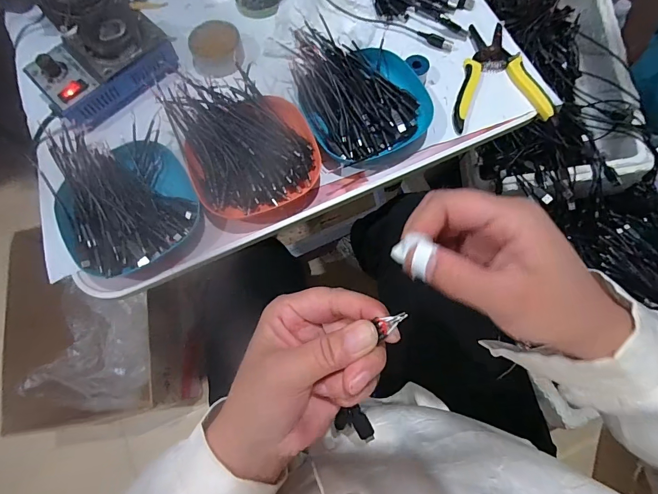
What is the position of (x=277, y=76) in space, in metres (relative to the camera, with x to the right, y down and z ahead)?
(-0.064, -0.213, 0.465)

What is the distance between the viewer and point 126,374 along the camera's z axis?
2.380ft

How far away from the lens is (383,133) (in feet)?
1.41

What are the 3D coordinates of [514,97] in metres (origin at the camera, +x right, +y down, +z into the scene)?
(0.226, -0.182, 0.455)

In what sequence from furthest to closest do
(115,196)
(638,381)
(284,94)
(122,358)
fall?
(122,358) → (284,94) → (115,196) → (638,381)

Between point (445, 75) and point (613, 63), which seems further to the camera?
point (613, 63)

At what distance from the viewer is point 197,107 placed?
0.41 metres

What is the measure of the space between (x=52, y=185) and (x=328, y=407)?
14.28 inches

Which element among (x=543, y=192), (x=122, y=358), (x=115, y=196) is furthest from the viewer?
(x=122, y=358)

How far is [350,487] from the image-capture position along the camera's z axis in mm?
237

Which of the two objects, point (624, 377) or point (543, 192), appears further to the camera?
point (543, 192)

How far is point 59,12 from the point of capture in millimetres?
487

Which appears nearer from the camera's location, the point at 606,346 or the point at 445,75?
the point at 606,346

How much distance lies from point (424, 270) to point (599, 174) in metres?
0.59

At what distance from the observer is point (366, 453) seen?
27.5 centimetres

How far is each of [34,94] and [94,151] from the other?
167mm

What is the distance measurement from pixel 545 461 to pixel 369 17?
0.51 metres

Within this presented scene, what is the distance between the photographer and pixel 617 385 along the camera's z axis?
22.0 cm

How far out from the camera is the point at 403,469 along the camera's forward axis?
0.25 metres

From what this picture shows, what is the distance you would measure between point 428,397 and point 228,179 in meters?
0.31

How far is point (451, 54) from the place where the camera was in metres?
0.47

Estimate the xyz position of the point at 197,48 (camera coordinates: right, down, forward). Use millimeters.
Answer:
(-162, -245, 458)

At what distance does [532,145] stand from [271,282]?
0.60m
